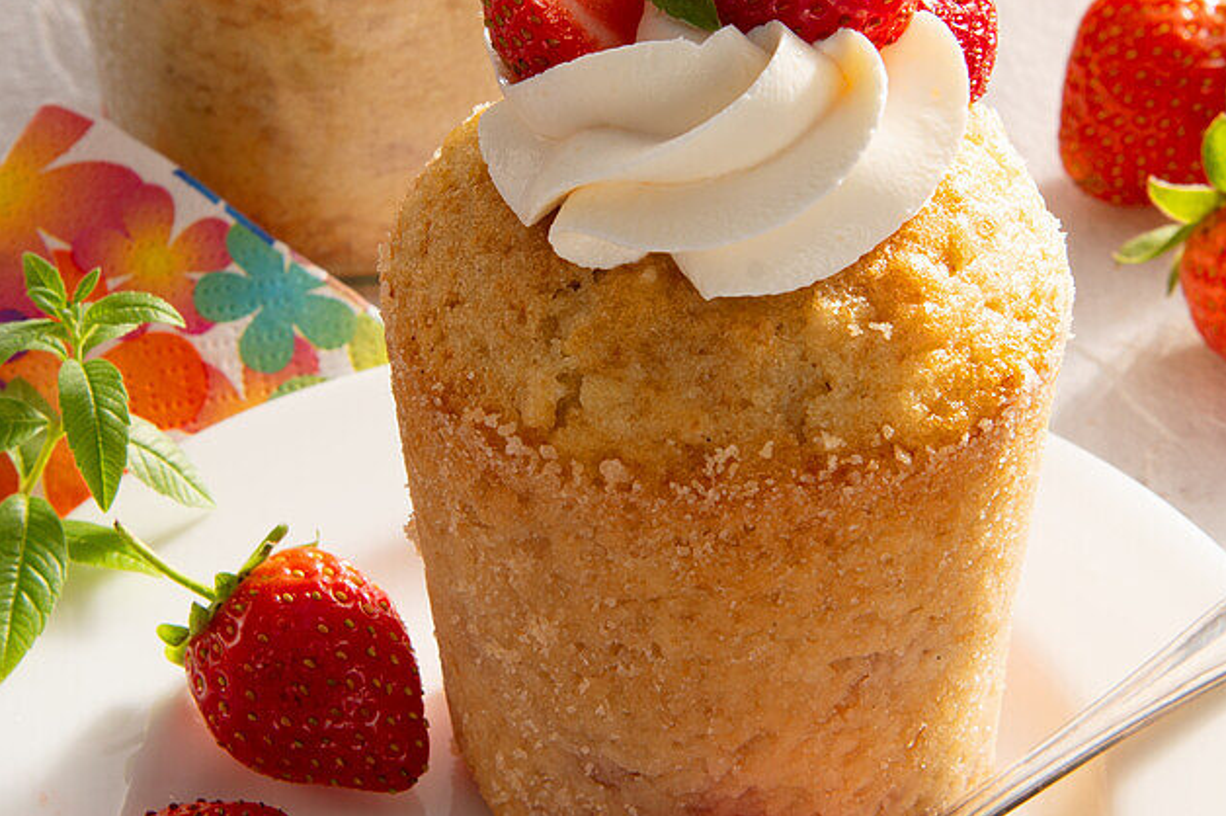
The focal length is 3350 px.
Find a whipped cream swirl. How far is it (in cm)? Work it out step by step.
Position in the image: (731, 147)
Endpoints: (489, 168), (961, 125)
Size in the image = sqrt((961 - 489)^2 + (168 - 125)^2) = 474 px
Real size ≈ 5.1 cm
Depth = focal length * real size / size in the image = 3350 * 5.1 / 474 = 36.0 cm
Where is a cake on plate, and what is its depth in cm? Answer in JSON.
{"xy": [729, 379], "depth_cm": 36.0}
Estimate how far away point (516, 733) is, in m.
0.397
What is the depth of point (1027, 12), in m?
0.589
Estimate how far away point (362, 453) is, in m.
0.444
